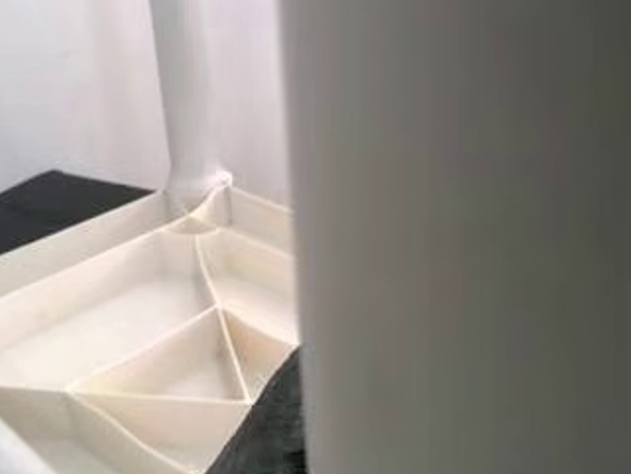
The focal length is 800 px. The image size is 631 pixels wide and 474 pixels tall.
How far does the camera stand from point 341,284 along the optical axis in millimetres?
62

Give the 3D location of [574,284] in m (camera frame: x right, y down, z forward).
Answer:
(0.016, 0.003, 0.048)

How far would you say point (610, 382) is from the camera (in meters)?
0.048

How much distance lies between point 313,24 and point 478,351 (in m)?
0.026

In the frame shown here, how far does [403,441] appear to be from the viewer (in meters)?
0.061

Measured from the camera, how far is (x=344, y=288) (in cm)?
6.2

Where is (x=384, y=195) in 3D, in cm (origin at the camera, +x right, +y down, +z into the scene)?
(0.5, -0.3, 5.7)

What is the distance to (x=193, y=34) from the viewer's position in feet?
2.092

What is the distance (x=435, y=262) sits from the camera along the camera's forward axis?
0.180 feet

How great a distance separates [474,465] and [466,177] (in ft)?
0.068

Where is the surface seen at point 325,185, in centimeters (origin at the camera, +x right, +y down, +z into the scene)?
(0.1, -0.4, 6.1)

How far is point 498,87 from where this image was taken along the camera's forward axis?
49 millimetres

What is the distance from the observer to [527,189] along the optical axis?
0.162ft

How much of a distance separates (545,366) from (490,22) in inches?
0.87

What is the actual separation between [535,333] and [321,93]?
0.076 ft

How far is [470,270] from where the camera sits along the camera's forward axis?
5.3cm
